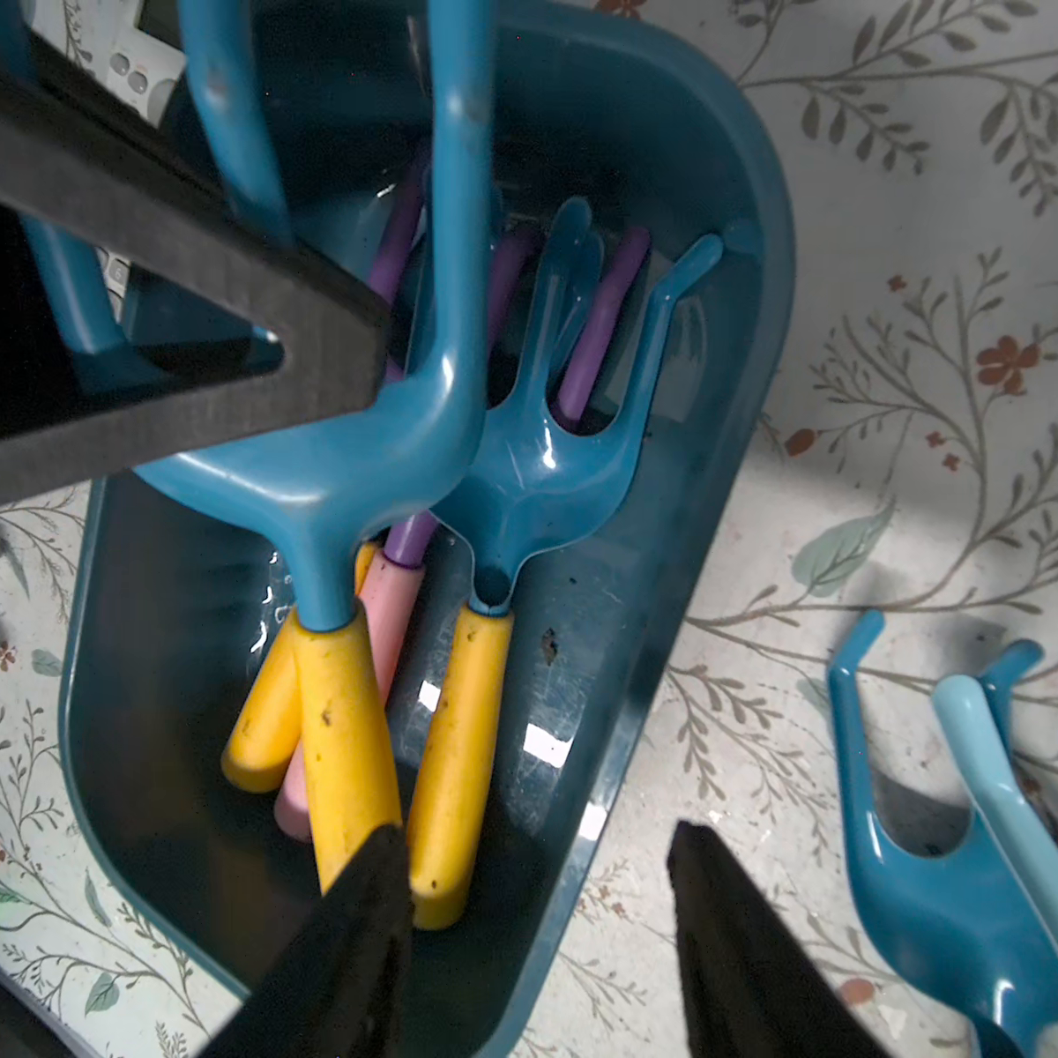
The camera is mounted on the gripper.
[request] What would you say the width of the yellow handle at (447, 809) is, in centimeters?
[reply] 2.1 cm
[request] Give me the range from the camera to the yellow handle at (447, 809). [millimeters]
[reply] 178 mm
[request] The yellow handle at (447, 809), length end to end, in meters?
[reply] 0.090 m
